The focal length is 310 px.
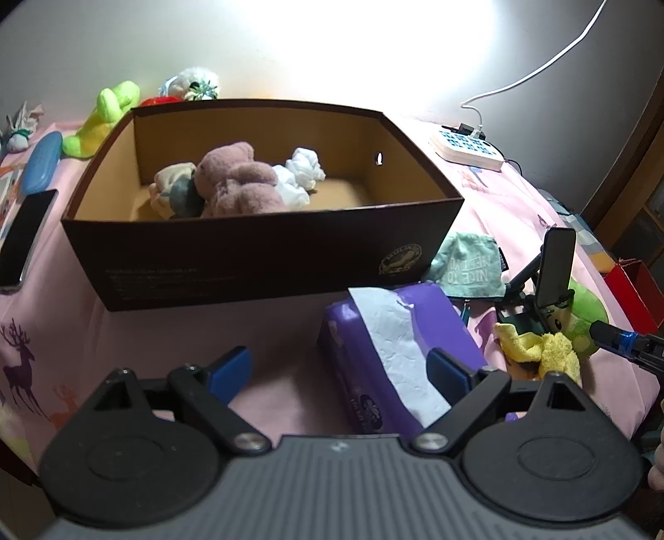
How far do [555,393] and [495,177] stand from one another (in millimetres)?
635

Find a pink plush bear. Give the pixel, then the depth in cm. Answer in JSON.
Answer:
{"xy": [241, 183], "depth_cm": 26.5}

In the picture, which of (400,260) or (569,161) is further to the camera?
(569,161)

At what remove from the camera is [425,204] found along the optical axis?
0.230 meters

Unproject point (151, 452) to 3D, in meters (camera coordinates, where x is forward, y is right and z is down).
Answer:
(0.048, -0.041, 0.038)

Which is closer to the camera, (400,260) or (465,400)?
(465,400)

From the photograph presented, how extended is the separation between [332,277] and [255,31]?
53.3 centimetres

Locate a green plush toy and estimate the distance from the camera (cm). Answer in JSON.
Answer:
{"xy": [585, 320], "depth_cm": 26.5}

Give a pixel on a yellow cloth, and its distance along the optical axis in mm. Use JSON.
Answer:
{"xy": [548, 349], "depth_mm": 267}

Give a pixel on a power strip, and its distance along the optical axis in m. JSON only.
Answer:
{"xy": [467, 150], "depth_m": 0.569}

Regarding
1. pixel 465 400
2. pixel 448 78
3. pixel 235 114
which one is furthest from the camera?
pixel 448 78

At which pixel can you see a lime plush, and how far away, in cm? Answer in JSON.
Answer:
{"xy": [104, 121], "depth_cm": 33.8}

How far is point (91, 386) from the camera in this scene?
17.8cm

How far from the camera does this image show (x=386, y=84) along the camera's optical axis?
24.03 inches

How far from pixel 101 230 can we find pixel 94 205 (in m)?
0.075

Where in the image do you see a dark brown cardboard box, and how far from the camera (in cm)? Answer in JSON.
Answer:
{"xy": [266, 266], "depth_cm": 22.7}

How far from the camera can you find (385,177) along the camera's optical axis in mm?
381

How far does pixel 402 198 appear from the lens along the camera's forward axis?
346 millimetres

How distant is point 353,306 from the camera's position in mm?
212

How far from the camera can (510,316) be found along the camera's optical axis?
325mm

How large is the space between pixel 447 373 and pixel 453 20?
0.764 metres

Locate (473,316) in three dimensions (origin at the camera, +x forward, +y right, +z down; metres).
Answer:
(0.314, 0.143, 0.044)

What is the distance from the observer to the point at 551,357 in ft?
0.850
